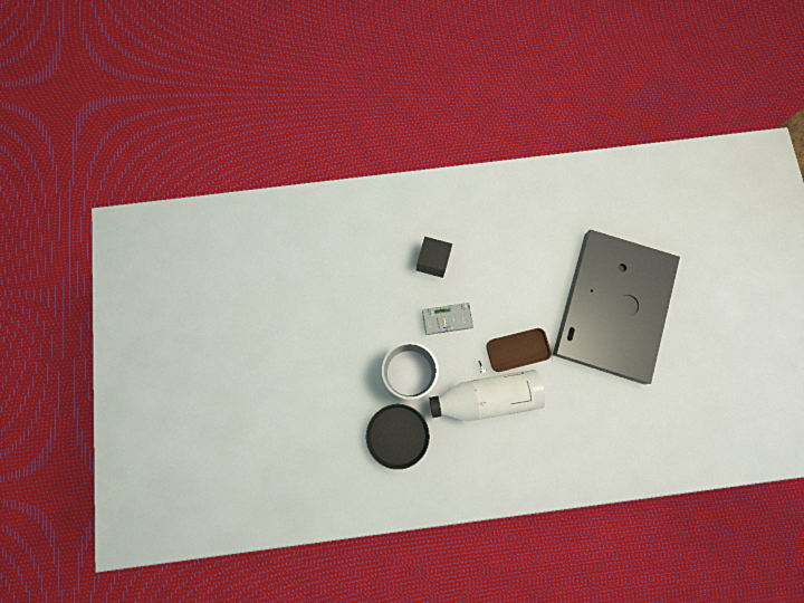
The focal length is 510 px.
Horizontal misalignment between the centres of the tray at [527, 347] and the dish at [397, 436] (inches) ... 9
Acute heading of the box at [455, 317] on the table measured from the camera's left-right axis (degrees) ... 8
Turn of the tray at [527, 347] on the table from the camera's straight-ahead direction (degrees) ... 76
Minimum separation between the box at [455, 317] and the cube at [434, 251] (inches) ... 2
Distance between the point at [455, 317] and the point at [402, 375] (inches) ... 5
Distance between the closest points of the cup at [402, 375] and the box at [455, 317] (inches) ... 1
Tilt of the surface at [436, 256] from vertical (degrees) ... 90
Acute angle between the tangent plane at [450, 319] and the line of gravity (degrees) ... 90
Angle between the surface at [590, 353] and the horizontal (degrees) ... 0
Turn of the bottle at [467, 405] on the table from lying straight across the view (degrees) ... 10
